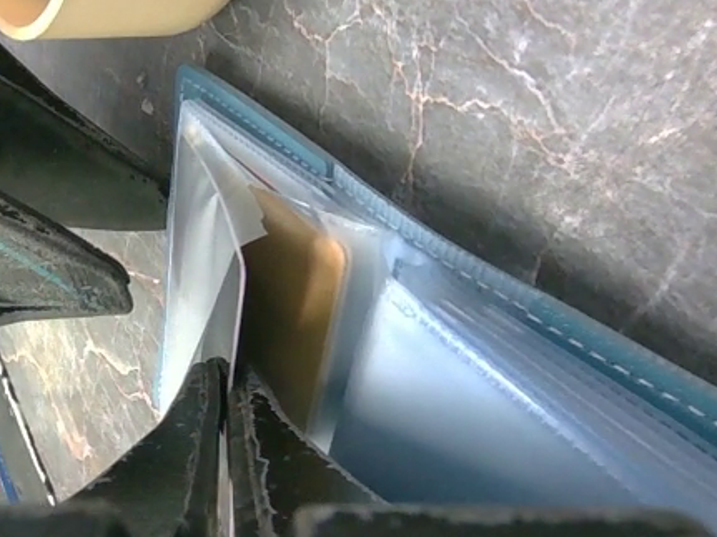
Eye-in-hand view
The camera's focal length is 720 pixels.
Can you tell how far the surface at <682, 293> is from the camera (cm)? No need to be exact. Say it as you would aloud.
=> ten centimetres
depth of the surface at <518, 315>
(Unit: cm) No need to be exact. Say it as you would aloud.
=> eleven centimetres
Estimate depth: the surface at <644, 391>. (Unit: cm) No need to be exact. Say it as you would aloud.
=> ten centimetres
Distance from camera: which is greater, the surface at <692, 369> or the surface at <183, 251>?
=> the surface at <183, 251>
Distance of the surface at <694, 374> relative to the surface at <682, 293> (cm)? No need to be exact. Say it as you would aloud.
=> one centimetre
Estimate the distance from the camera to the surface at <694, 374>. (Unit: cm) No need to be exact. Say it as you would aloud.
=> ten centimetres
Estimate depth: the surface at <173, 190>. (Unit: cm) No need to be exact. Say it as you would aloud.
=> sixteen centimetres
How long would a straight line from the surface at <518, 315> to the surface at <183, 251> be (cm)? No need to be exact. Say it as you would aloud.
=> eight centimetres
